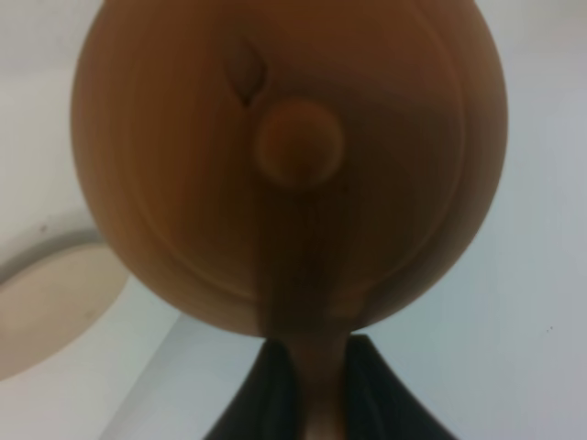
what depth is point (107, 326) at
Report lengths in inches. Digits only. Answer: 16.0
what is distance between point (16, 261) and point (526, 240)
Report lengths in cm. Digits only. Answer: 30.4
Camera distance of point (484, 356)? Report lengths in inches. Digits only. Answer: 17.2
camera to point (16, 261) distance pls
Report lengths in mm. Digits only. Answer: 275
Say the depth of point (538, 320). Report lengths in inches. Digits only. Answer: 15.4
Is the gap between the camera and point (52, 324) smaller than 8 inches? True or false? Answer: False.
